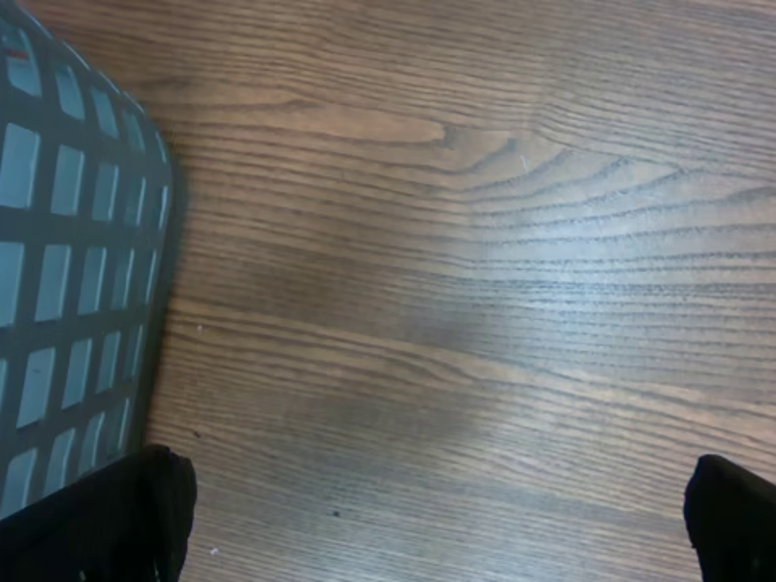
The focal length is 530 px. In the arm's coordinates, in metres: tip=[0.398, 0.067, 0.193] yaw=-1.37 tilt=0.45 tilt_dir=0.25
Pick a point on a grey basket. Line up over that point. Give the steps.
Grey basket: at (50, 199)
Going straight down, the gripper lands at: (438, 351)
Offset right in the picture ≈ -0.125 m
Offset up in the picture ≈ 0.063 m
Picture right, in the arm's axes = (cos(yaw), sin(yaw)) = (cos(-1.37), sin(-1.37)) = (0.199, -0.980)
Picture up, in the arm's axes = (-sin(yaw), cos(yaw)) = (0.980, 0.199)
Move = offset right × picture right + offset up × picture up = -0.125 × (0.199, -0.980) + 0.063 × (0.980, 0.199) = (0.037, 0.135) m
Target = tip + move = (0.398, 0.067) + (0.037, 0.135) = (0.435, 0.202) m
Distance to move = √(0.037² + 0.135²) = 0.140 m
Lined up before moving (within 0.02 m)? 0.140 ≥ 0.02, so no
